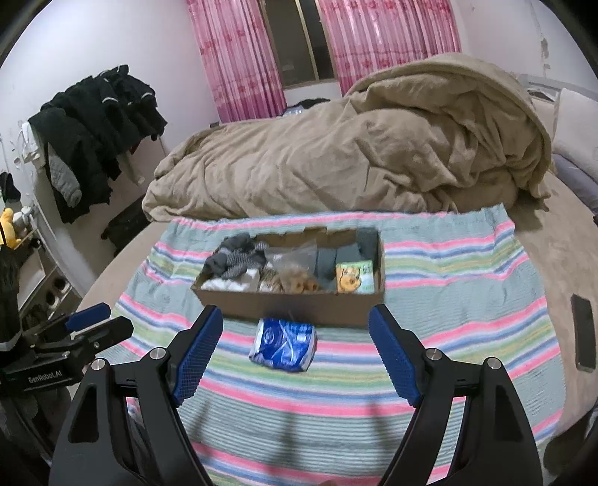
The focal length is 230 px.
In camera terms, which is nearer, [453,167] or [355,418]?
[355,418]

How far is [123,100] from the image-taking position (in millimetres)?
1019

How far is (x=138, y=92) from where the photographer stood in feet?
3.563

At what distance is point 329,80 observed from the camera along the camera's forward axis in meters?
2.194

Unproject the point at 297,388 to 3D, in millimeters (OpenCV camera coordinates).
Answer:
(2, 159, 220)

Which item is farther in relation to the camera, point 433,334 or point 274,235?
point 274,235

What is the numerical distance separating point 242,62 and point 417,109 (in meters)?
2.716

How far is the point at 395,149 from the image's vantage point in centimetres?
38.8

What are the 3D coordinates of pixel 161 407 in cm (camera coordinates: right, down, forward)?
(-3.9, 4.8, 4.6)

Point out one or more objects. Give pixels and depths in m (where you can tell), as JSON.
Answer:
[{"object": "black phone", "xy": [583, 332]}, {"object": "rumpled tan duvet", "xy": [355, 149], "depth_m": 0.413}]

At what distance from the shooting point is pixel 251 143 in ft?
2.225

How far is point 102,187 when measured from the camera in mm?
921

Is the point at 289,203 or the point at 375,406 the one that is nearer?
the point at 375,406

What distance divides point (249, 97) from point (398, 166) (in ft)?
8.821

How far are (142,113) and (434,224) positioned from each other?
1883 mm

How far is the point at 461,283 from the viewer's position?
0.887 ft

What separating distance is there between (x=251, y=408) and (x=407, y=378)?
8.46 inches

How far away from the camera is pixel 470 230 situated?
1.093ft
